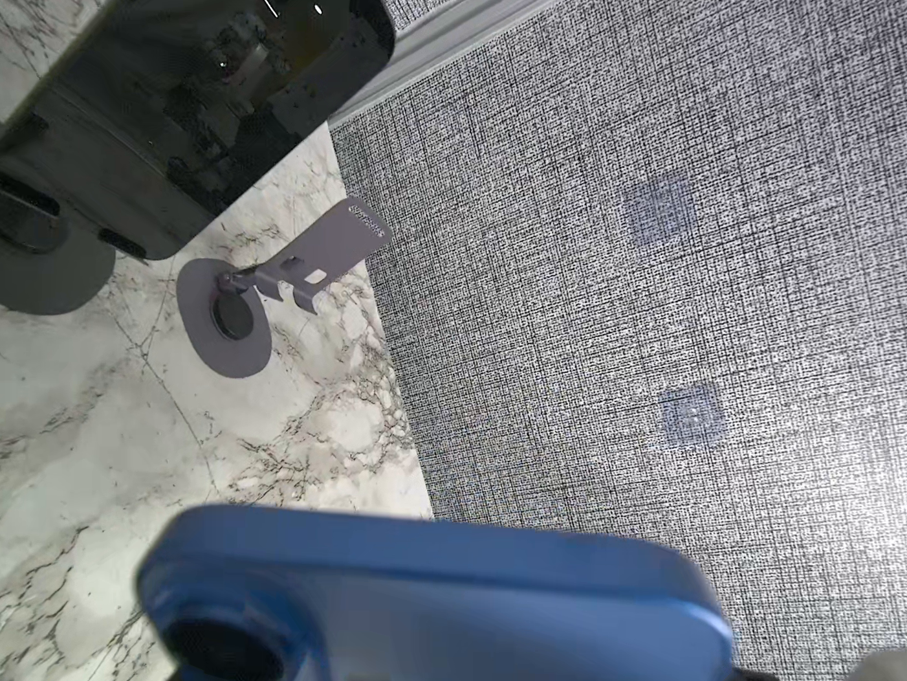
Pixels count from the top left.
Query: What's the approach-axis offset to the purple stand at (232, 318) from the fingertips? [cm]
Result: 23.8
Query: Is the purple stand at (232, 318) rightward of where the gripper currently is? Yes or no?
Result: No
